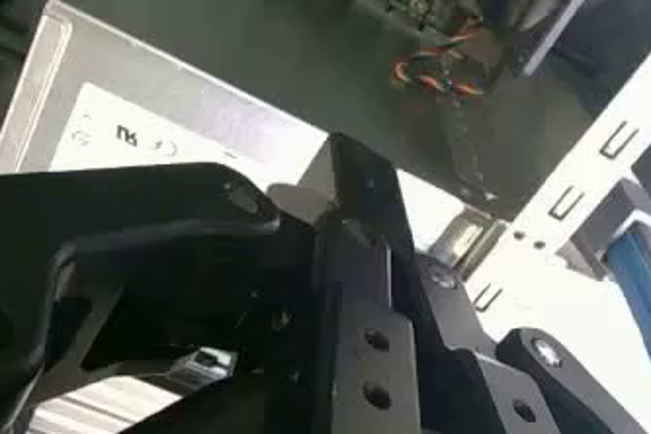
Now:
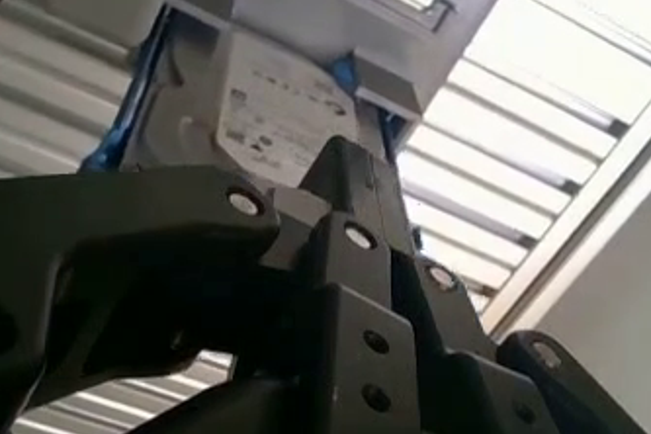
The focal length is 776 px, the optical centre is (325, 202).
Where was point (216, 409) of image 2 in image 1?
on the gripper
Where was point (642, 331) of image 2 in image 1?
out of view
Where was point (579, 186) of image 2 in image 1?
out of view
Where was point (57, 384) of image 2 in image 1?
on the gripper
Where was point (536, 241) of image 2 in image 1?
out of view
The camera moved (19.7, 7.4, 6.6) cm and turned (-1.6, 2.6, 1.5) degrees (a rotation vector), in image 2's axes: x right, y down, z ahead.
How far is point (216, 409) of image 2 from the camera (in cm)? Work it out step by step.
In image 1: it moves with the camera, so can't triangulate
Estimated depth: about 8.0 cm
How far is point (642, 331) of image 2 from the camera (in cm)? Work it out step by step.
In image 1: out of view, so can't triangulate
Estimated depth: about 146.6 cm
